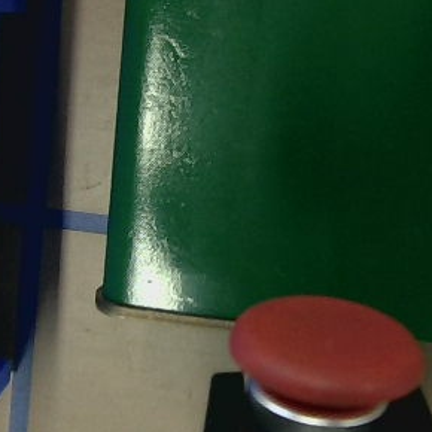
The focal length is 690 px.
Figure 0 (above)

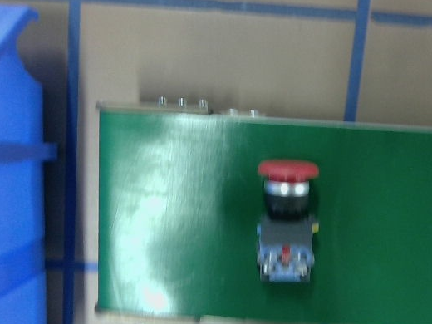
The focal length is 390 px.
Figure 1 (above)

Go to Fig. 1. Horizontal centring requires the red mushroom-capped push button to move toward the left.
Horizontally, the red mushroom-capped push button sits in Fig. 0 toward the right.
